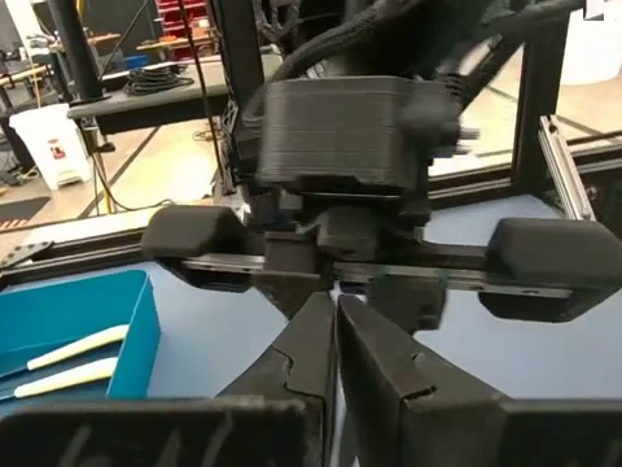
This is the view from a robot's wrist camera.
Query: Of the surface at (263,62) and the surface at (5,379), which is a longer way from the camera? Answer in a sentence.
Result: My answer is the surface at (263,62).
Query: what is distance of the surface at (3,83) to the camera
No need to be exact. Tell me briefly.
Result: Looks like 3.82m.
Query: Need the farther of the surface at (437,404) and the surface at (372,287) from the camera. Answer in a sentence.
Result: It would be the surface at (372,287).
